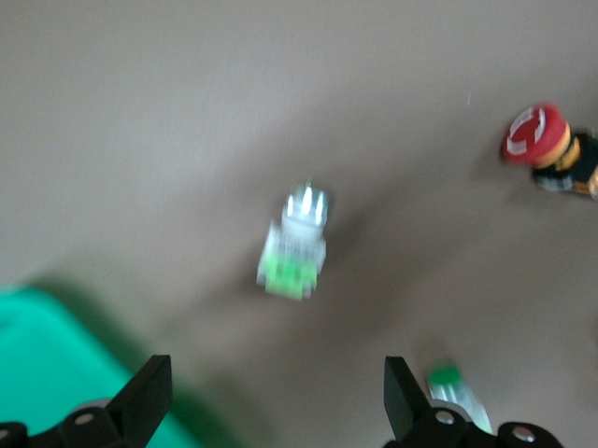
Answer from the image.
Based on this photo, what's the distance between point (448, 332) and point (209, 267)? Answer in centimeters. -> 19.2 centimeters or so.
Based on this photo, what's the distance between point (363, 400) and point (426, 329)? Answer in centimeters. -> 7.9 centimeters or so.
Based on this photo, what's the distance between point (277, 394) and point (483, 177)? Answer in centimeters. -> 22.7 centimeters or so.
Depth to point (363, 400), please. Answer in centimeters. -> Approximately 29.5 centimeters.
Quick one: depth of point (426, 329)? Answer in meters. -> 0.284 meters.
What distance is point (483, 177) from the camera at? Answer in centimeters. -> 25.8 centimeters.
